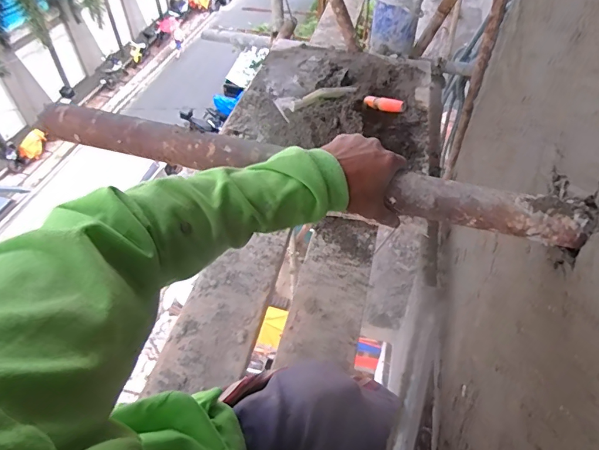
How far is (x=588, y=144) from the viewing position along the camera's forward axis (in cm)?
43.6

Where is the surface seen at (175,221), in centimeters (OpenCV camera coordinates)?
(-9.9, -0.2, 35.0)

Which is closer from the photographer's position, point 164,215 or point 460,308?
point 164,215

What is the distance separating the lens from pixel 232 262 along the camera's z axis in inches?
36.50

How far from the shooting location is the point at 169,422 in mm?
451

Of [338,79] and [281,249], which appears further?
[338,79]

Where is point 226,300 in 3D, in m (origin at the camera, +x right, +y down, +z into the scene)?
(-0.144, 0.151, 0.847)

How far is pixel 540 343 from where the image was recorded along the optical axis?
453 millimetres

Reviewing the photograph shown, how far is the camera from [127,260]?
0.299 meters

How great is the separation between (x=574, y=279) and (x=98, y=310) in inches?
16.50

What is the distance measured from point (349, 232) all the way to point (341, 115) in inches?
13.18

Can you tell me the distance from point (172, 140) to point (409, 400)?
0.388 m

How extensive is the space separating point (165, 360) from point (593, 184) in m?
0.699

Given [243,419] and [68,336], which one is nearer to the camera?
[68,336]

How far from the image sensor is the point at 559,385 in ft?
1.277

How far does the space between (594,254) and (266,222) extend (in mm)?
309

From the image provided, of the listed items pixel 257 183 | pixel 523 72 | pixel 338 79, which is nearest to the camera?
pixel 257 183

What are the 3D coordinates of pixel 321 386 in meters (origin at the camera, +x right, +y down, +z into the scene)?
(0.032, 0.230, 0.590)

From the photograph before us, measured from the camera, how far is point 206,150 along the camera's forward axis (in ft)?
1.669

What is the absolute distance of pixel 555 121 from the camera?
0.530 m

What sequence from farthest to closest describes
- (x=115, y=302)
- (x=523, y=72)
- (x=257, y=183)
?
(x=523, y=72) > (x=257, y=183) > (x=115, y=302)

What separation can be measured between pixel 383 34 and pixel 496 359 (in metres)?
1.275

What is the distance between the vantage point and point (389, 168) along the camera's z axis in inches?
17.92
